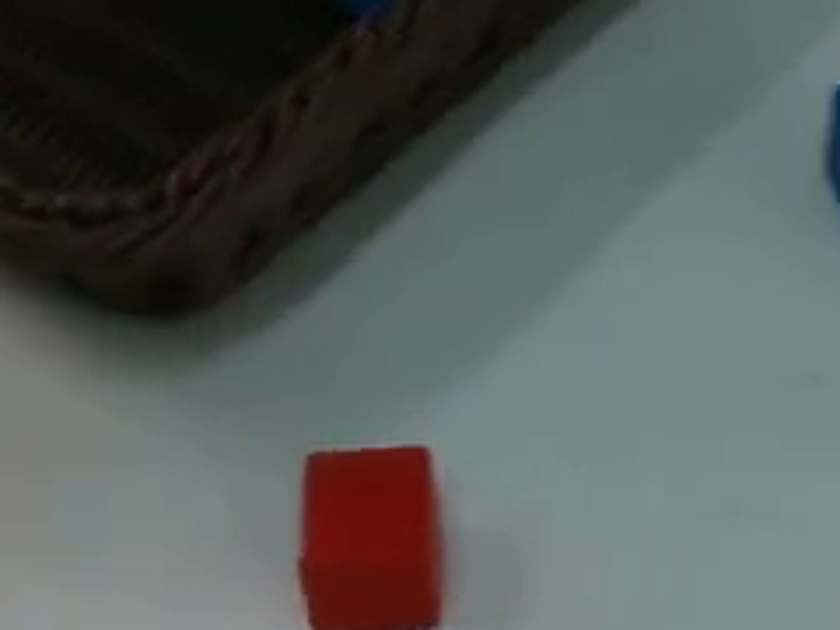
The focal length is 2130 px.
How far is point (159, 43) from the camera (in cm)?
58.8
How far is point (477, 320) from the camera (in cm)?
53.5
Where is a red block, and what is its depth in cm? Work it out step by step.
Location: (369, 498)
Edge pixels: (306, 540), (439, 540)
Size in pixels = 439 - 306 = 133 px
Physical size ≈ 2.8 cm
Depth = focal length * physical size / size in pixels = 2130 * 2.8 / 133 = 44.8 cm
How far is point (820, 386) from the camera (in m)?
0.519
